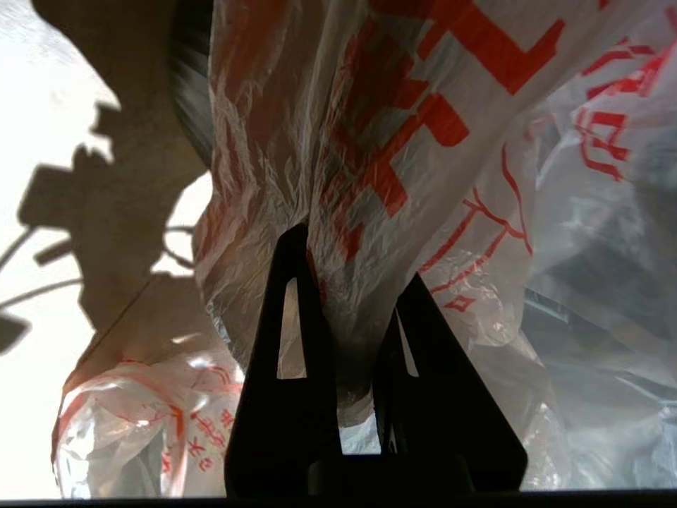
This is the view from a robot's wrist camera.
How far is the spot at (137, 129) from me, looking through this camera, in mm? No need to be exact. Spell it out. four hundred seven millimetres
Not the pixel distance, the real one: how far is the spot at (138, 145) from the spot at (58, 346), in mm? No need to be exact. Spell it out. two hundred forty-one millimetres
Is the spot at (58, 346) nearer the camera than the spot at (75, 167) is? no
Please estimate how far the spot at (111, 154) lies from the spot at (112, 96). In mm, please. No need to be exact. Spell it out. fifty-three millimetres
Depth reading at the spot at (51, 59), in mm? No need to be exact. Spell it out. three hundred thirty-four millimetres
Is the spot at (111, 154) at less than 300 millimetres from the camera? no
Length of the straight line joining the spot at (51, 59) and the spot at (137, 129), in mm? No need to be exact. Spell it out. eighty-eight millimetres
